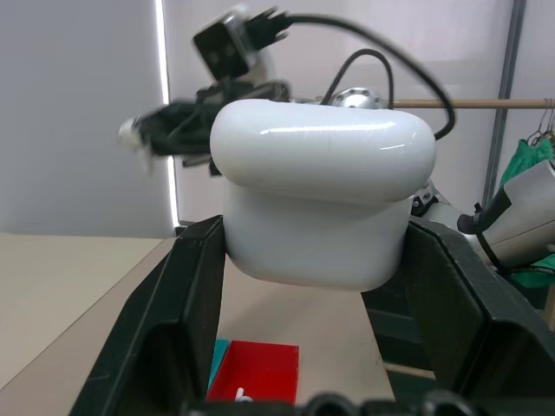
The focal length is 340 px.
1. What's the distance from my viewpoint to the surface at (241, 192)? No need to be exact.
About 9 cm
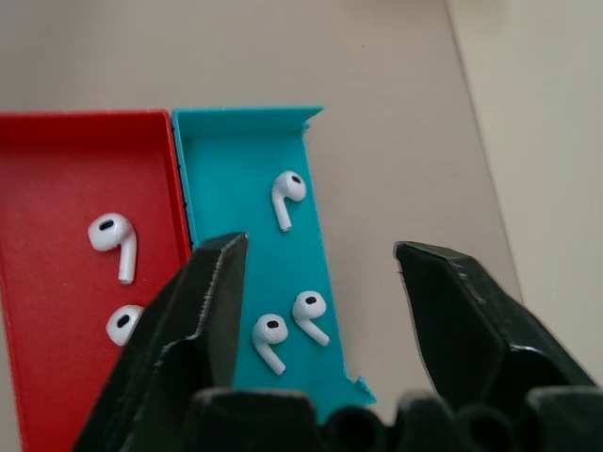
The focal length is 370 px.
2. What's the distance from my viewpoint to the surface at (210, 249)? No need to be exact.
About 8 cm
